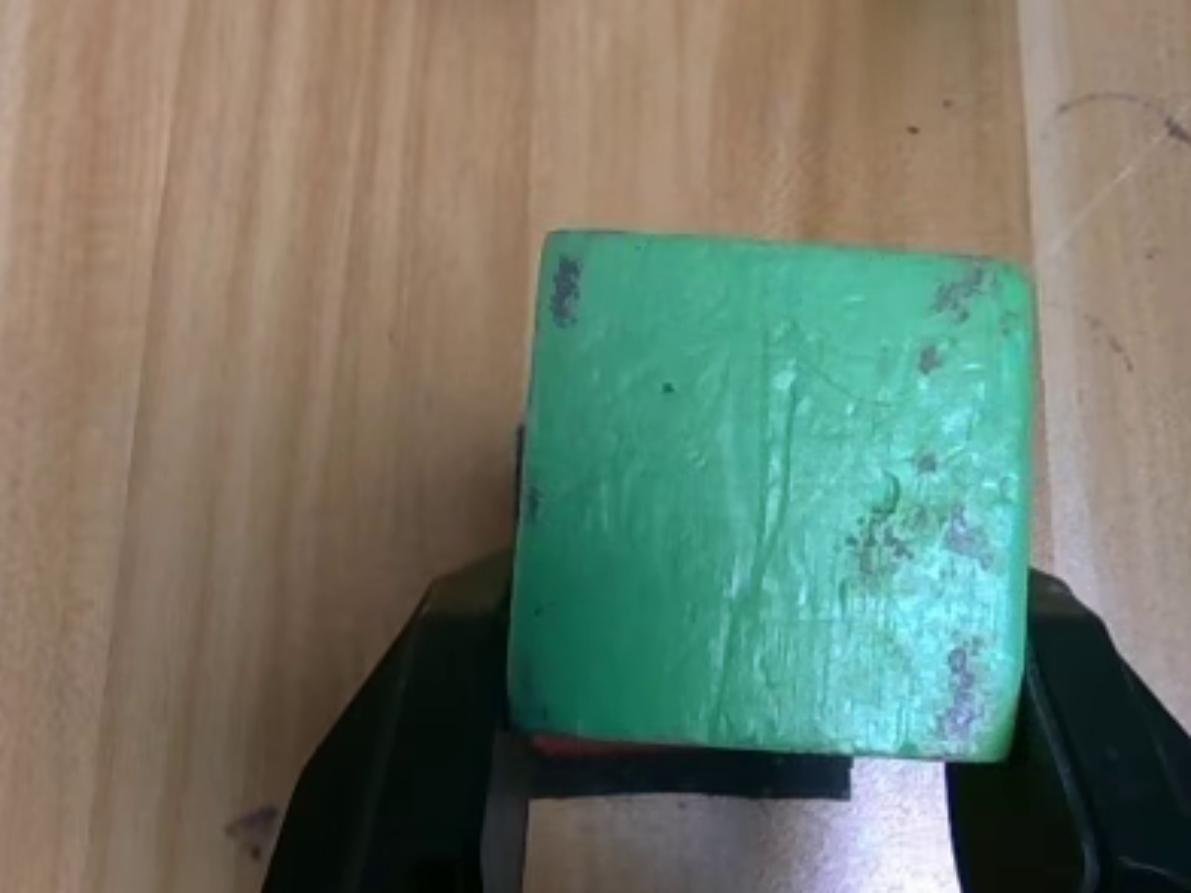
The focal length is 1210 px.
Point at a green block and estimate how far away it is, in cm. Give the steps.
Position in the image: (773, 536)
Opposite edges: (519, 479), (1031, 515)
Apparent size = sqrt((1031 - 519)**2 + (515 - 479)**2) = 513 px
True size ~ 3.9 cm
Depth = focal length * true size / apparent size = 1210 * 3.9 / 513 = 9.2 cm
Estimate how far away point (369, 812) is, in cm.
8.0
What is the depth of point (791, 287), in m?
0.092
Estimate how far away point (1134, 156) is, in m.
0.192
